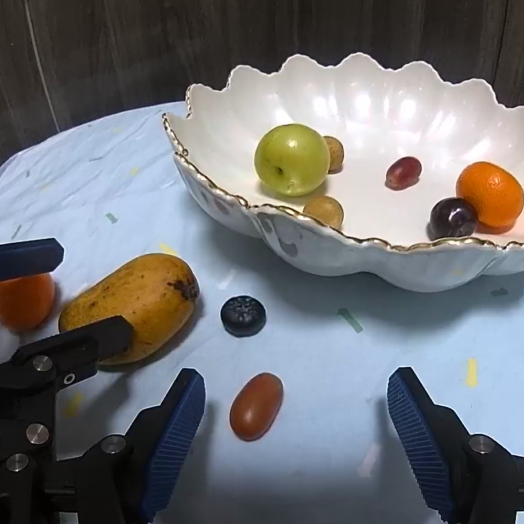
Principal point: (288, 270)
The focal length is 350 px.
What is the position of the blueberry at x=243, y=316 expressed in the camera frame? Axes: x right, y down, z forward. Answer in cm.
(-2.4, 1.7, 16.5)
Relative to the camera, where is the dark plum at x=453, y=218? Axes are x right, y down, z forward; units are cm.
(9.1, -3.5, 18.5)
